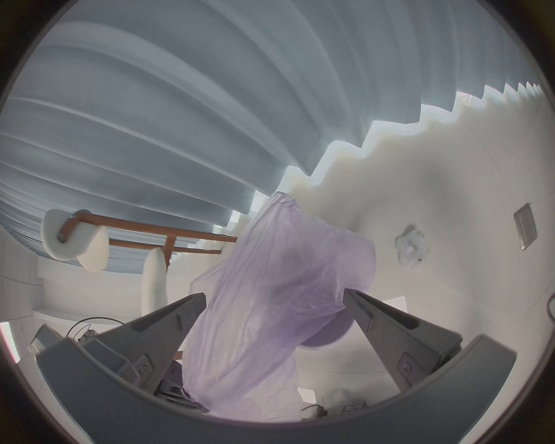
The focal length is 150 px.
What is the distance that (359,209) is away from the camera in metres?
0.458

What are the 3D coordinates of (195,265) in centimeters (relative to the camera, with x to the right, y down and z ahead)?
(-64.3, 33.9, 106.6)

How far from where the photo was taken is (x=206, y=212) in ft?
2.406

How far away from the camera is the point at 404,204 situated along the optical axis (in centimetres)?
36.9

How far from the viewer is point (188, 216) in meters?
0.682

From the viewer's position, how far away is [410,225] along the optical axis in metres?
0.349

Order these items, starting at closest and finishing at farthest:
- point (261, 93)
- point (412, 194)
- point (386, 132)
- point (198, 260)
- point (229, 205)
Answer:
1. point (261, 93)
2. point (412, 194)
3. point (386, 132)
4. point (229, 205)
5. point (198, 260)

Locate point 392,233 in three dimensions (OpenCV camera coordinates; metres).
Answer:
(0.348, 0.032, 0.379)

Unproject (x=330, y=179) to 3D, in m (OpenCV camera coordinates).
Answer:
(0.208, -0.167, 0.545)

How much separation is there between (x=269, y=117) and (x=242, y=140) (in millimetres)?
149

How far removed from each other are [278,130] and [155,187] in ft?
1.778

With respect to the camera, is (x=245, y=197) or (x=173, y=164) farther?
(x=245, y=197)

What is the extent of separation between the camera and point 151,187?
49.8cm

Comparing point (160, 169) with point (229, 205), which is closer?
point (160, 169)

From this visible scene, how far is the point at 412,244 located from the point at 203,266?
1.137 meters

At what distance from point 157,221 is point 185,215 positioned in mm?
178

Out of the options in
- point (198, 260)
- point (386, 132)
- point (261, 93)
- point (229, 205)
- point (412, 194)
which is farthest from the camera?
point (198, 260)

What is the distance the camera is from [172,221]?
2.336ft

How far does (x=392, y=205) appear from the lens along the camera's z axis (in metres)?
0.393

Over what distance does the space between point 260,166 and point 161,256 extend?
458mm

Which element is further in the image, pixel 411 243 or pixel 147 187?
pixel 147 187

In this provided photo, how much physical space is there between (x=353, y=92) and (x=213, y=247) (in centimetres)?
102.8

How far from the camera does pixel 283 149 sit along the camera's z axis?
42.4cm
